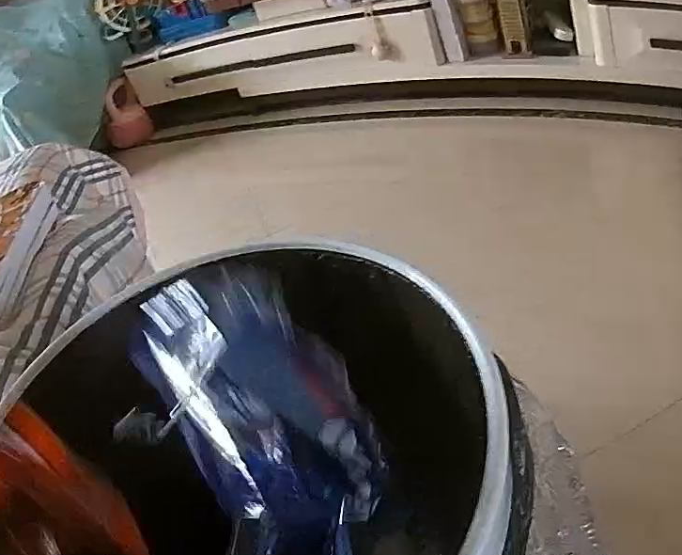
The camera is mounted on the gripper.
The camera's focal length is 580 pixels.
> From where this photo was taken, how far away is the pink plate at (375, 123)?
This photo doesn't show any pink plate.
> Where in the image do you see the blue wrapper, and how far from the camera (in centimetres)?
(268, 429), 11.6cm
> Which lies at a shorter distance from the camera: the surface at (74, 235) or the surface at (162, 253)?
The surface at (74, 235)
